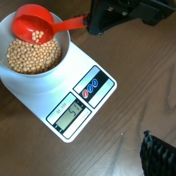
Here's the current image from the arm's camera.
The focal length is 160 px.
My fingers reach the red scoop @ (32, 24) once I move 2 inches left, 2 inches up and 7 inches forward.
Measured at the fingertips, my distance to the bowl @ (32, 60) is 8 inches.
